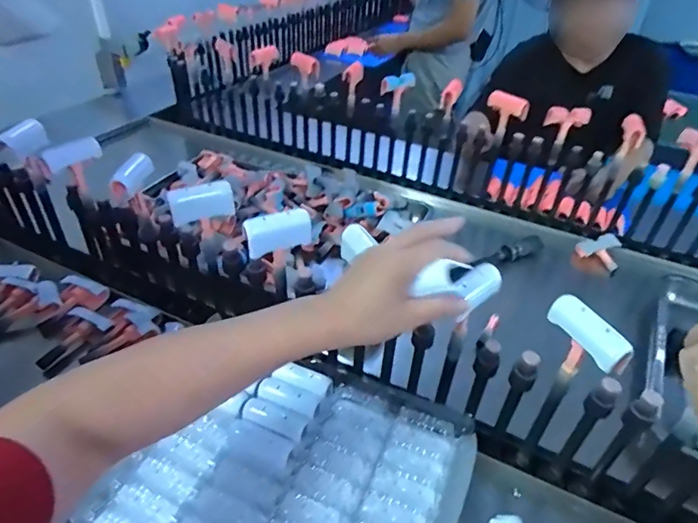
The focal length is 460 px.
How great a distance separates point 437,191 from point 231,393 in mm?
800

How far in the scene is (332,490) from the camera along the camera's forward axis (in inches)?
19.48

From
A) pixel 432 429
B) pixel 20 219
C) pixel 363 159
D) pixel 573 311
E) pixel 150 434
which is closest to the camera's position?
pixel 150 434

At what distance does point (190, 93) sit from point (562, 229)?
1048 millimetres

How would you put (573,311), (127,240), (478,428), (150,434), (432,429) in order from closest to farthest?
(150,434)
(573,311)
(432,429)
(478,428)
(127,240)

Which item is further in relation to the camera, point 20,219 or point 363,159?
point 363,159

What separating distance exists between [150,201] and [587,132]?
46.97 inches

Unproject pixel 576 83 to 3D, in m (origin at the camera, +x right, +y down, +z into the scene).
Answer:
(0.652, -0.510, 1.318)

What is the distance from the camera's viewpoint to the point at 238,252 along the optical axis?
606mm

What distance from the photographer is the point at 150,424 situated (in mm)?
347

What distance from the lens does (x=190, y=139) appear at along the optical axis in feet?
4.454

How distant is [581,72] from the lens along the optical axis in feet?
4.267

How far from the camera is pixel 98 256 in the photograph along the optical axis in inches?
30.88

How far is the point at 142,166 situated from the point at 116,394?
37.8cm

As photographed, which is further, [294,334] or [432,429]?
[432,429]

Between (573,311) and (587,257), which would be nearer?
(573,311)

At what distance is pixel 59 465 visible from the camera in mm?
316

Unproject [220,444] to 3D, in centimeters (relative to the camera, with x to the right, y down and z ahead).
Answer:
(-14.3, 20.4, 51.7)

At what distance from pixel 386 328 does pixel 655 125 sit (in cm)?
126.1

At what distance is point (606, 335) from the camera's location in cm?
40.4

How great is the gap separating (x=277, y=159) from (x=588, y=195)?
73.7 cm

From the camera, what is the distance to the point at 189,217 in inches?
22.51

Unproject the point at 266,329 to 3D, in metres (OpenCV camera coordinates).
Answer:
(-0.063, 0.053, 0.358)
